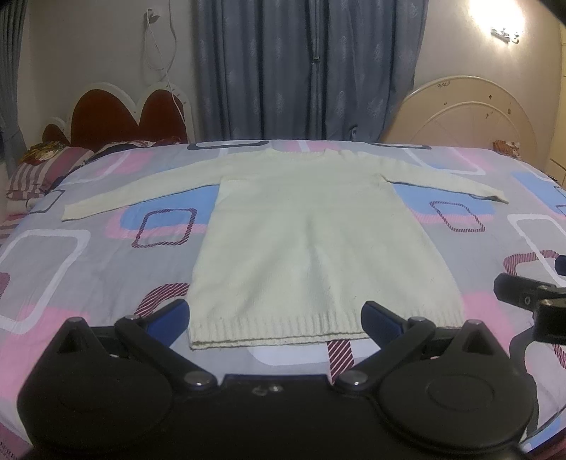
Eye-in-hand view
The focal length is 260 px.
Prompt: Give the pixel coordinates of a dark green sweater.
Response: not in frame

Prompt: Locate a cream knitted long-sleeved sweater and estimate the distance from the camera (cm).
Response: x=311, y=244, 38cm

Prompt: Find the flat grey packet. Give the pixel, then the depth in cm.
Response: not in the image

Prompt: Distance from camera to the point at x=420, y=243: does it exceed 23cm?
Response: yes

